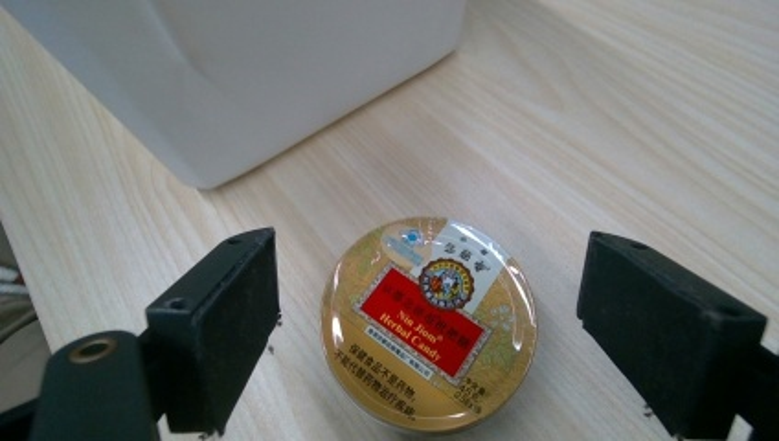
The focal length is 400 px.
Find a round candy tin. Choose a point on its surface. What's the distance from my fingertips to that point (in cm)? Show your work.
Where the fingertips would meet: pixel (420, 251), depth: about 11.2 cm
Round candy tin: pixel (429, 315), depth: about 12.6 cm
Ahead = object depth - fingertip depth = 12.6 - 11.2 = 1.4 cm
Right of the fingertips: about 0.4 cm
Down from the fingertips: about 2.1 cm
Total distance = sqrt(ahead^2 + right^2 + down^2) = sqrt(1.4^2 + 0.4^2 + 2.1^2) = 2.6 cm
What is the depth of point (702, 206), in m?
0.17
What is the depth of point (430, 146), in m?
0.19
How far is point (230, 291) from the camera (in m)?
0.07
